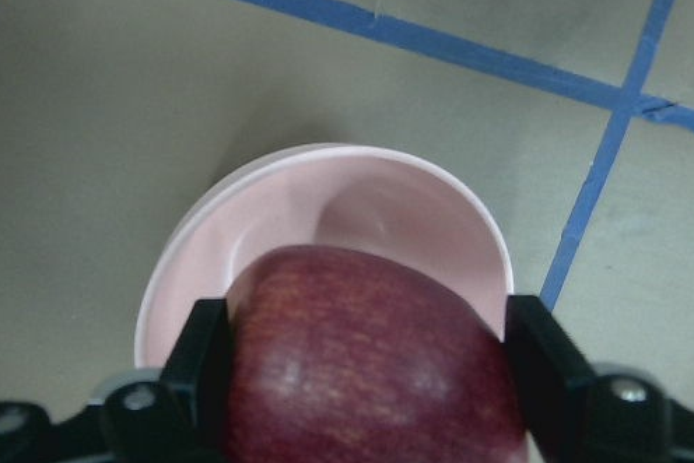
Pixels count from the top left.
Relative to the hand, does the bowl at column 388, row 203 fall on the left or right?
With the gripper as reference, the bowl sits to the right.
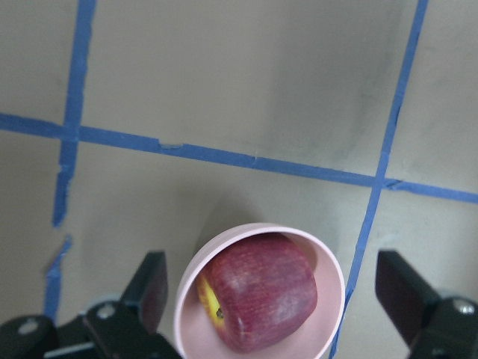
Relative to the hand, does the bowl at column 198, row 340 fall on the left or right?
With the gripper as reference, the bowl sits to the left.
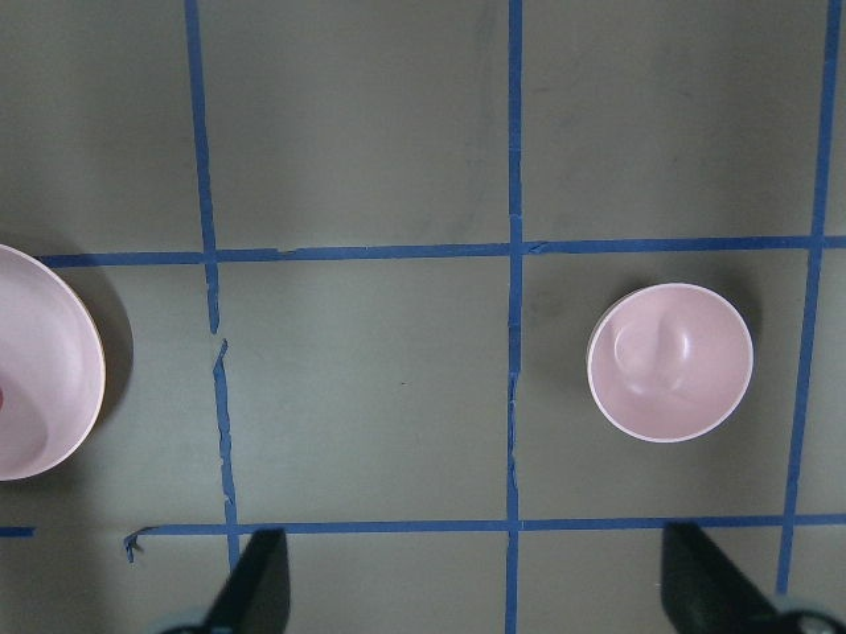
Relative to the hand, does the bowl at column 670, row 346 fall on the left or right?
With the gripper as reference, the bowl at column 670, row 346 sits to the right.
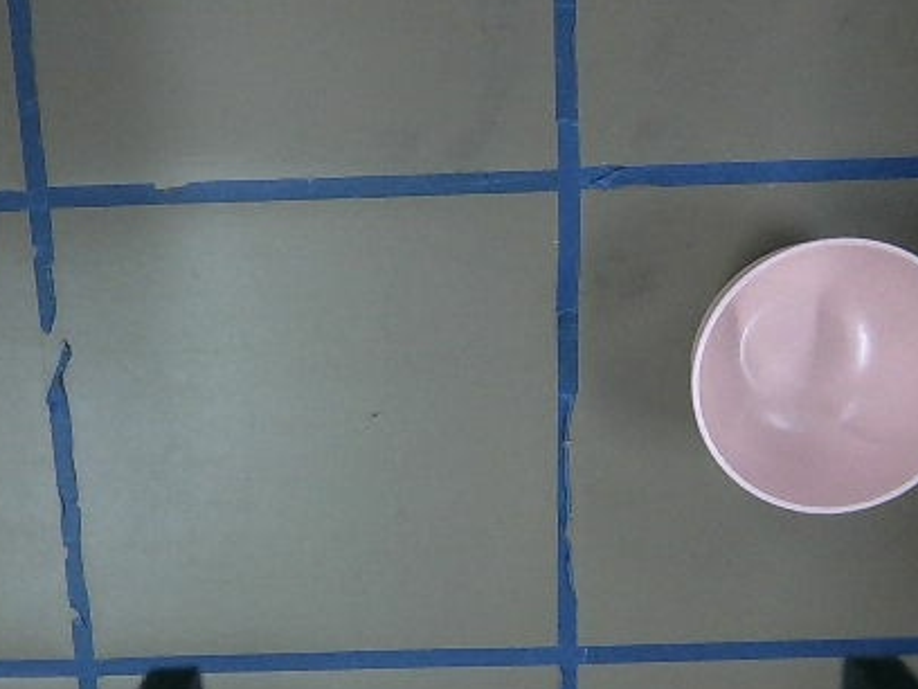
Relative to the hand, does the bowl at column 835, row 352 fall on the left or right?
With the gripper as reference, the bowl at column 835, row 352 sits to the right.
